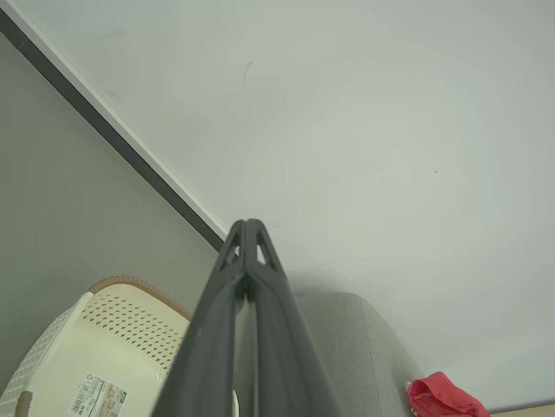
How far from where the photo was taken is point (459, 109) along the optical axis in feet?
1.77

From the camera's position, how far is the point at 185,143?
582mm

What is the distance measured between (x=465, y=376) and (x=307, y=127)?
1.24 meters

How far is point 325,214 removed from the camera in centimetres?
69.9

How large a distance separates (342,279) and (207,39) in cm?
69.7

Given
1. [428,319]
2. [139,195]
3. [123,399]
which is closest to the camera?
[123,399]

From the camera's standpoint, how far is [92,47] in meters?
0.46

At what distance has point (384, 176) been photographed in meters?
0.63

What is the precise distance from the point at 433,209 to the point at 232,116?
1.624 feet

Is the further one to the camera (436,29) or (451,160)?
(451,160)

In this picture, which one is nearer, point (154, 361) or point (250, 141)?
point (154, 361)

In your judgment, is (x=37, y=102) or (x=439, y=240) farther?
(x=439, y=240)

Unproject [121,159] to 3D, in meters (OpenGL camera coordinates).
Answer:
(-0.349, 0.110, -0.591)

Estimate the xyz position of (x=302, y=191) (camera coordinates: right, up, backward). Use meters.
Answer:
(0.054, 0.038, -0.657)

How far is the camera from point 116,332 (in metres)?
0.43

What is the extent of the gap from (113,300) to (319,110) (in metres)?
0.47

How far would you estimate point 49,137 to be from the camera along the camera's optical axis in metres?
0.46

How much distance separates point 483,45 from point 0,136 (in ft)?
2.59

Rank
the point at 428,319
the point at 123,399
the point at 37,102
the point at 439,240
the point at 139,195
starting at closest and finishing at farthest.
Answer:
the point at 123,399 < the point at 37,102 < the point at 139,195 < the point at 439,240 < the point at 428,319

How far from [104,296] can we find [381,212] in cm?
59.1

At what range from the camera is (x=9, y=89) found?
16.36 inches

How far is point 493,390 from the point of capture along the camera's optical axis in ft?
4.18

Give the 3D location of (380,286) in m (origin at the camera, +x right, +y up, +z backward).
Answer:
(0.294, -0.226, -0.861)
